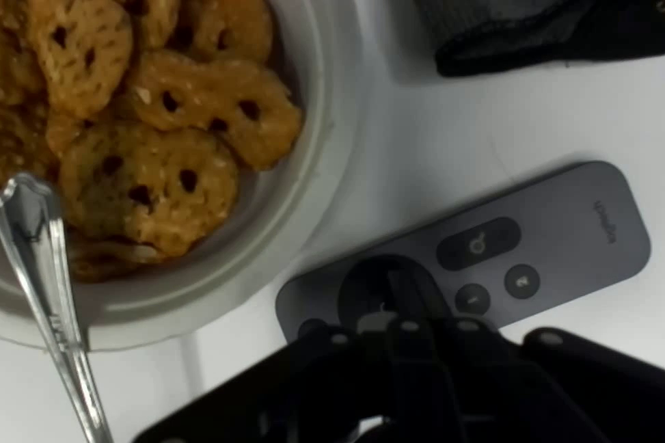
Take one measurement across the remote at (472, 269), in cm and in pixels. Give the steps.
True size ≈ 14.1 cm
Edges: (288, 341), (637, 206)
Size in the image = √((637 - 288)² + (341 - 206)²) = 374 px
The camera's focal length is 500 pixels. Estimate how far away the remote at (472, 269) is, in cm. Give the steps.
Distance = focal length × true size / size in the image = 500 × 14.1 / 374 = 18.9 cm
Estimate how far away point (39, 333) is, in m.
0.141
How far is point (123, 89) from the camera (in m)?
0.167
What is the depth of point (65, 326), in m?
0.135
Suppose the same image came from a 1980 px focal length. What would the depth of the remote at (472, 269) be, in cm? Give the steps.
Distance = focal length × true size / size in the image = 1980 × 14.1 / 374 = 74.6 cm
